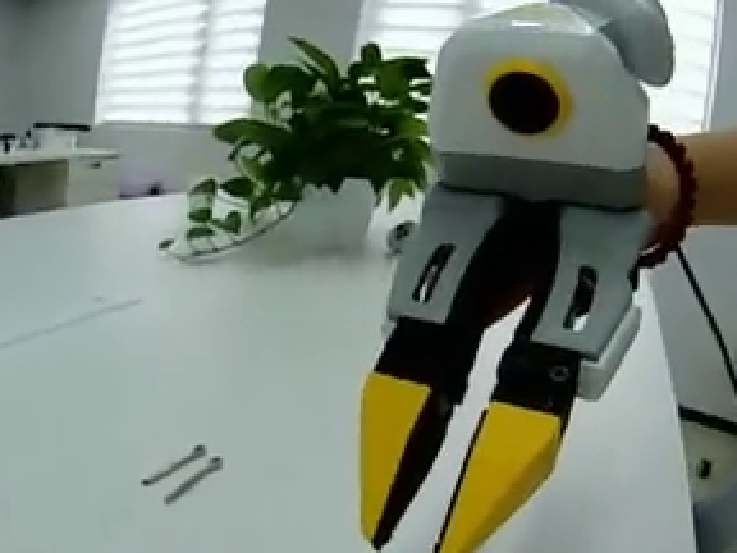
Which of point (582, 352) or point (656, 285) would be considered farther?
point (656, 285)

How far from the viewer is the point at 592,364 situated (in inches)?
5.76

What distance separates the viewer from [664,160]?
0.205 metres

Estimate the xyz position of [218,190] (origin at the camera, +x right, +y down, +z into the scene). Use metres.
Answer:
(-0.244, -0.143, 0.859)

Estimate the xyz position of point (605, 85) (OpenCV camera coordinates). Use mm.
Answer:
(71, -59, 147)

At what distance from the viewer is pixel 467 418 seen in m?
0.418

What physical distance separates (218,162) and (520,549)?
3.319 meters

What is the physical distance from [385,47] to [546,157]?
2.775 m

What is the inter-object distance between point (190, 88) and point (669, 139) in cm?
368.7

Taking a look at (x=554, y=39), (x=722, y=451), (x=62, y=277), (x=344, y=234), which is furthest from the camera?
(x=722, y=451)

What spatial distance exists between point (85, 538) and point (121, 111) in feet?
13.941

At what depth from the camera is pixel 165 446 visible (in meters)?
0.325

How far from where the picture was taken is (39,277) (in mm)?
617

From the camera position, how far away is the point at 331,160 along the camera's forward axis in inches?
33.21

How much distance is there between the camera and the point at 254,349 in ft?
1.625

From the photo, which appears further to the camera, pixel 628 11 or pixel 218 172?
pixel 218 172

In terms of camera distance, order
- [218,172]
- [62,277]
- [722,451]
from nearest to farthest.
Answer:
[62,277]
[722,451]
[218,172]

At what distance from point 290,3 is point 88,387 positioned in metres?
3.008

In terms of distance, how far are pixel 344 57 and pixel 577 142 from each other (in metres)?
2.829

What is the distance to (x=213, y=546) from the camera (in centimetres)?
24.6

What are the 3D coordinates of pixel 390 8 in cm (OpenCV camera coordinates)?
(10.6, -142.6, 263.9)

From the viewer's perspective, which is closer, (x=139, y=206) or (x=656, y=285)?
(x=139, y=206)

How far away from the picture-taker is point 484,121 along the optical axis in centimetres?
16.7
